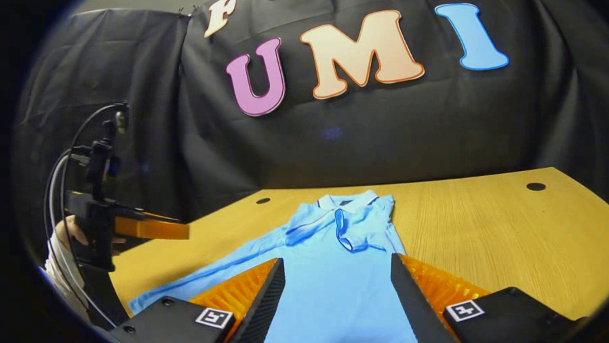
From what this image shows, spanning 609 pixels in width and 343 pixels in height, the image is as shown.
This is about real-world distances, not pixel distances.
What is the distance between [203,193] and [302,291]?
3.249 feet

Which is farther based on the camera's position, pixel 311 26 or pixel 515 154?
pixel 311 26

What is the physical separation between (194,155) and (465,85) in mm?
1186

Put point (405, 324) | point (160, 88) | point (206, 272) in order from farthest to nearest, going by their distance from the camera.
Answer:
point (160, 88) → point (206, 272) → point (405, 324)

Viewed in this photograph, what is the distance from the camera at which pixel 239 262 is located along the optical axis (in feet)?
1.190

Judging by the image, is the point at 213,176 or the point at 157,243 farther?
the point at 213,176

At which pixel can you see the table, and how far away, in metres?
[511,242], 0.194 metres

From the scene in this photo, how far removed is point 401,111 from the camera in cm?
56.3

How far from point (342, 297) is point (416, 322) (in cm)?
18.9

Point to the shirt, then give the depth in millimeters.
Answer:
[335, 283], 265 millimeters

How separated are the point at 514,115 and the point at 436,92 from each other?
0.263 metres

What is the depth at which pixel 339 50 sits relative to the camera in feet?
1.948

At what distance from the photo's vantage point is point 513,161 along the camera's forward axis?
16.61 inches

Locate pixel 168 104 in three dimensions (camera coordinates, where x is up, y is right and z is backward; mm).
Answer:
(389, -747, -945)

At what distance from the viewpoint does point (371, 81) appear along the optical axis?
1.898 ft

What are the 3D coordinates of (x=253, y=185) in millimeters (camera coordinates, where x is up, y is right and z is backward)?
(-70, -222, -931)

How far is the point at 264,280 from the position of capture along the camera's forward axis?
11.4 cm

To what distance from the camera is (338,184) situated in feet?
2.457

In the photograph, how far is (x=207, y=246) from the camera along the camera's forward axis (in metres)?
0.458
